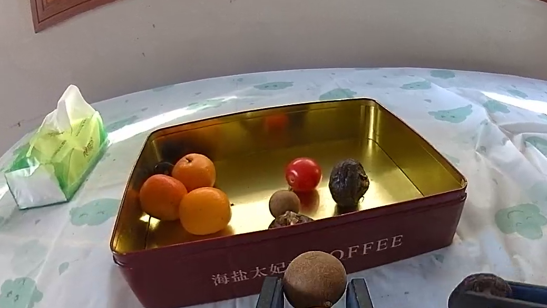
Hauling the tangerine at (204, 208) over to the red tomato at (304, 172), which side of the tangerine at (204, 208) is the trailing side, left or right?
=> Left
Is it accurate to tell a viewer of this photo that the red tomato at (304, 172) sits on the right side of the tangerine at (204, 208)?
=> Yes
